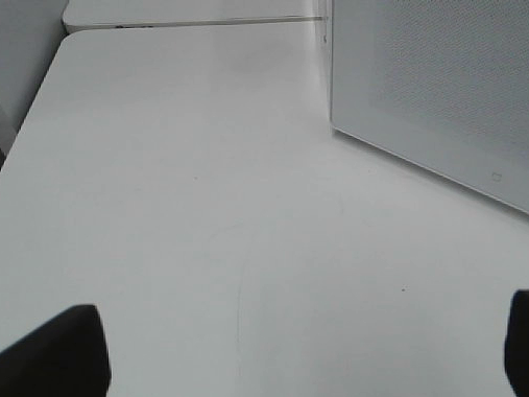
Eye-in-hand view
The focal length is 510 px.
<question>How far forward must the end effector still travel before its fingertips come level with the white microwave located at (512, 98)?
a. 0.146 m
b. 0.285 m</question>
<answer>b. 0.285 m</answer>
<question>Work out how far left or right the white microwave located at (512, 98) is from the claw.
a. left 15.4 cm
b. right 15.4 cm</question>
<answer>b. right 15.4 cm</answer>
